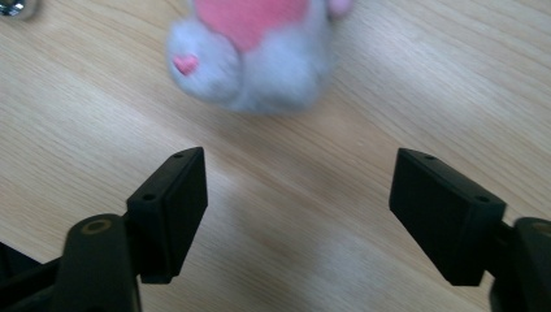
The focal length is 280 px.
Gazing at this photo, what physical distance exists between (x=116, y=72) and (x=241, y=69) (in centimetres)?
7.7

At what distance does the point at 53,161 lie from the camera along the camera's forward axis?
0.432ft

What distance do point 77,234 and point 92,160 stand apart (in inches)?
3.26

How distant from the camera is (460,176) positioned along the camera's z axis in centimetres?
7.7

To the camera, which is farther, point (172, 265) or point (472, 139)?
point (472, 139)

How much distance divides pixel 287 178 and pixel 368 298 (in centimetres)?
7.1

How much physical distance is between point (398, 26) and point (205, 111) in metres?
0.09

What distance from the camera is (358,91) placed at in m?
0.12

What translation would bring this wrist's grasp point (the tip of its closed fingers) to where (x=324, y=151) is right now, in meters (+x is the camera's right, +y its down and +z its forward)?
(0.014, -0.009, 0.017)

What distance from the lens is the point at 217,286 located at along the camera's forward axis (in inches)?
5.41

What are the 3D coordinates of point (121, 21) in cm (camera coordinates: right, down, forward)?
(-6.7, -5.9, 12.3)

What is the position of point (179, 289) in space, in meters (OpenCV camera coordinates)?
(-0.047, 0.065, 0.138)

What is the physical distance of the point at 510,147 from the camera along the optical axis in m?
0.13

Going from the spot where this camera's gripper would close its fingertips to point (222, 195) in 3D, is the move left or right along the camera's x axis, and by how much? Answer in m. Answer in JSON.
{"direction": "left", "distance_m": 0.033}

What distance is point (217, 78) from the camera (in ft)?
0.27

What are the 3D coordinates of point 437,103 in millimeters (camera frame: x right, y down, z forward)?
(72, -23, 125)

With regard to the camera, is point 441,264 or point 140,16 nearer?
point 441,264

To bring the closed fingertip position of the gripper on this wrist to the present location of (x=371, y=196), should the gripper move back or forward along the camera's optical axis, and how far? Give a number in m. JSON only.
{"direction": "forward", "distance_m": 0.019}

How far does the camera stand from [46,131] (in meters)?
0.13

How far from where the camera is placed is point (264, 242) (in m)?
0.13

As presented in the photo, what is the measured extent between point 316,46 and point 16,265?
0.17m

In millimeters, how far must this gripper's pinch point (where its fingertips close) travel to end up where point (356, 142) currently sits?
35

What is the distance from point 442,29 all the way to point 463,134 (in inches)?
1.86

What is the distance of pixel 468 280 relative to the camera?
70mm

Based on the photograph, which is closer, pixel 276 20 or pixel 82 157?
pixel 276 20
